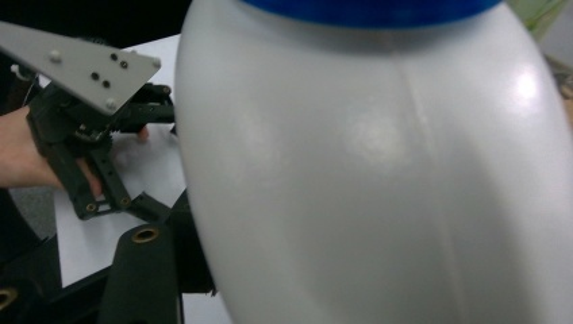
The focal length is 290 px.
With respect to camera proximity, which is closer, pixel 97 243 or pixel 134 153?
pixel 97 243

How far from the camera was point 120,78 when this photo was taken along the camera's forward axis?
0.637 feet

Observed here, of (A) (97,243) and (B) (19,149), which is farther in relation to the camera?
(A) (97,243)

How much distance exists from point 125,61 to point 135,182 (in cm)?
12.9

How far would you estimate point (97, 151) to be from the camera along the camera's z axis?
0.218 meters

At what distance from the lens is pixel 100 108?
0.594ft

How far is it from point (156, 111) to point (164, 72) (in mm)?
151

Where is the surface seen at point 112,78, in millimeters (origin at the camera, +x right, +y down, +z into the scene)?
(-113, -54, 191)

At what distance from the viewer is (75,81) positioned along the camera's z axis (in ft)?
0.575

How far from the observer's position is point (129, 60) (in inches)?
7.93

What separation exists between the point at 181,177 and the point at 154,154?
0.148 feet

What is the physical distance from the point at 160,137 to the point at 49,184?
0.116 metres

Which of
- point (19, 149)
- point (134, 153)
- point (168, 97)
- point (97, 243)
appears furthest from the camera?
point (134, 153)

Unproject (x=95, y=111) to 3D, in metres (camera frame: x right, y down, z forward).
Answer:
(-0.138, -0.036, 0.211)

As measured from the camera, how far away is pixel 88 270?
23.3 centimetres

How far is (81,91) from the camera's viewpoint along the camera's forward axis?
0.578 ft

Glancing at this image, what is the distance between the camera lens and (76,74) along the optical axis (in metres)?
0.176

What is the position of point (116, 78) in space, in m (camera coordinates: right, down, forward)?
(-0.111, -0.055, 0.192)

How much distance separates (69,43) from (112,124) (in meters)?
0.070

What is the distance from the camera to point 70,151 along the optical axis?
20.8cm

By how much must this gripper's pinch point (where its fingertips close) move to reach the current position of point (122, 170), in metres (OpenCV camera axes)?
(-0.173, 0.003, 0.181)

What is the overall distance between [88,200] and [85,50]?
3.94 inches

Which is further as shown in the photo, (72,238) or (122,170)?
(122,170)

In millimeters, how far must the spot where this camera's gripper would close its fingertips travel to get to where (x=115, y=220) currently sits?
221

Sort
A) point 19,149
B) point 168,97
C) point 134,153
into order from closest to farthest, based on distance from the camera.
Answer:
point 19,149 < point 168,97 < point 134,153

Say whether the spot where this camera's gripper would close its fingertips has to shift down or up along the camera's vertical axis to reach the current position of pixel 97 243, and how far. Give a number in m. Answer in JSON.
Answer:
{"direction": "down", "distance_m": 0.063}
